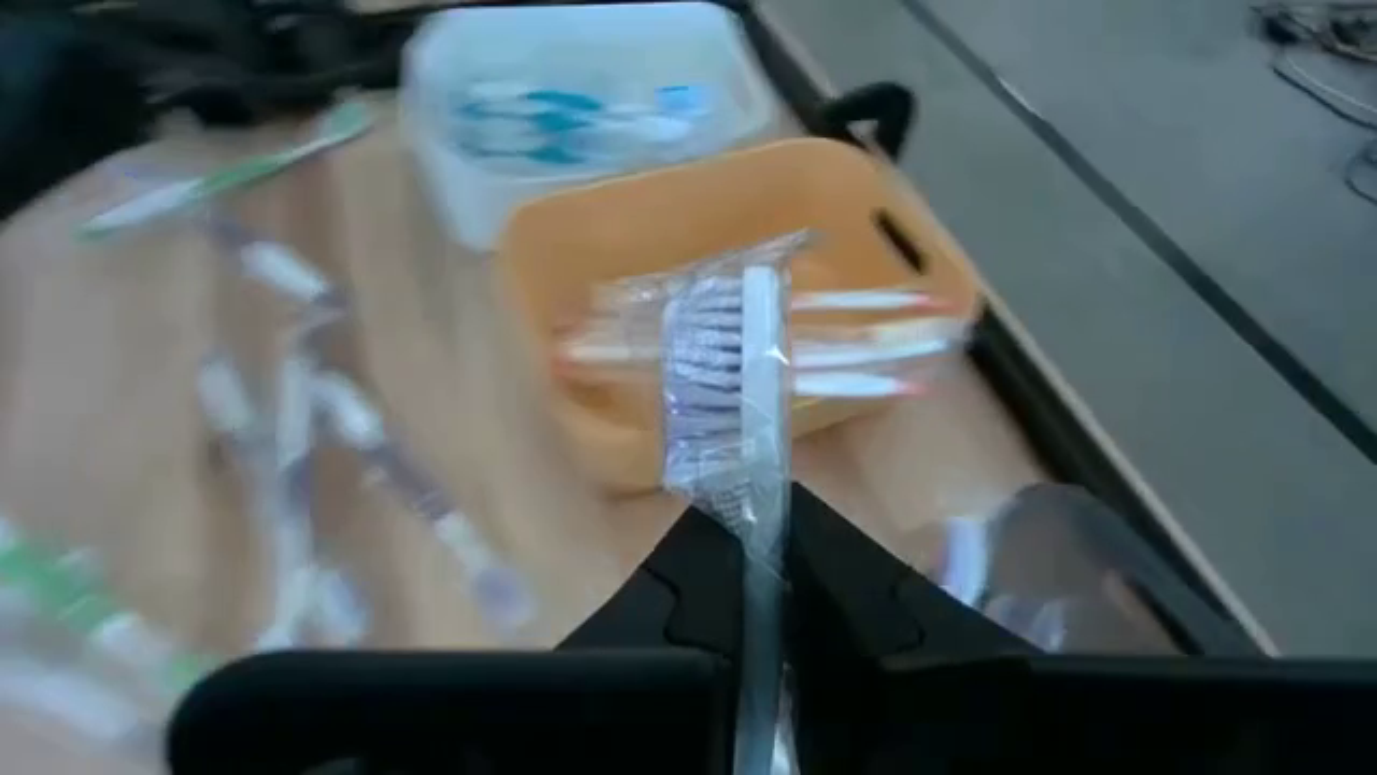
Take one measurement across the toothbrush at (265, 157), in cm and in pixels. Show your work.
Real size ≈ 18.1 cm
Opposite edges: (91, 238), (367, 111)
Size in the image = √((367 − 91)² + (238 − 111)²) = 304 px
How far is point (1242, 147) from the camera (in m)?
2.104
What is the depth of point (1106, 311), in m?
1.669
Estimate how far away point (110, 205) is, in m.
0.422
